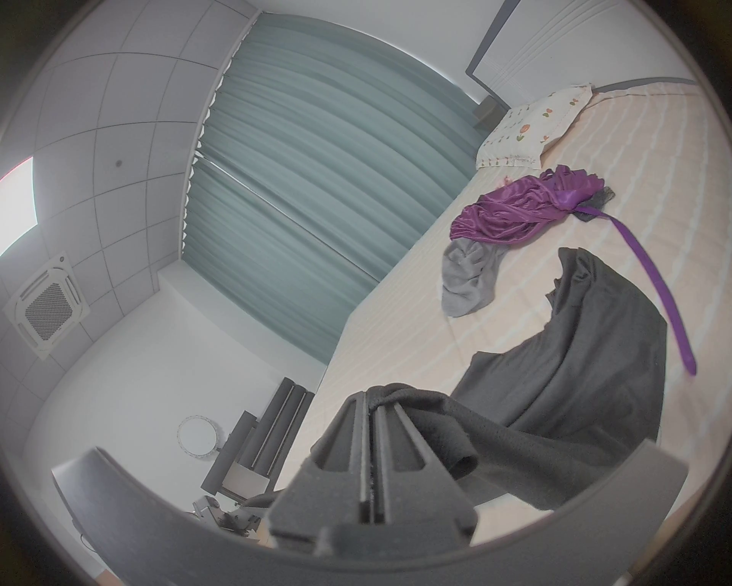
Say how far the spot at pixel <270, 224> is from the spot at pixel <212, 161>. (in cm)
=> My estimate is 103.0 centimetres.
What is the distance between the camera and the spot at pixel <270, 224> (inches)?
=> 71.3 inches, roughly.
